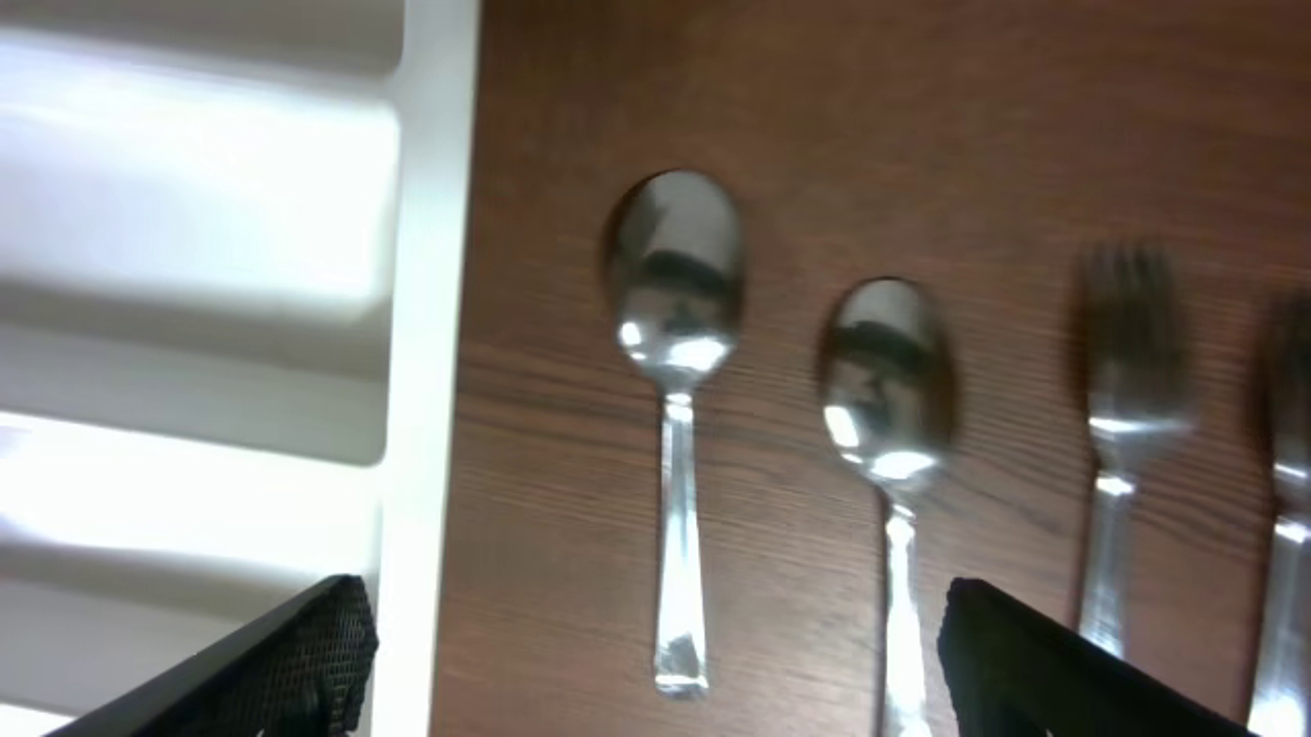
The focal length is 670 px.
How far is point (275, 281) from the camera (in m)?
0.225
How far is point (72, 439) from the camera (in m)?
0.244
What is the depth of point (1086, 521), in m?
0.221
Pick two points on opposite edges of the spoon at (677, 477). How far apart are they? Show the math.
Real size ~ 18.9 cm
Edge pixels: (677, 170), (677, 697)
Size in pixels = 697 - 170 = 527 px
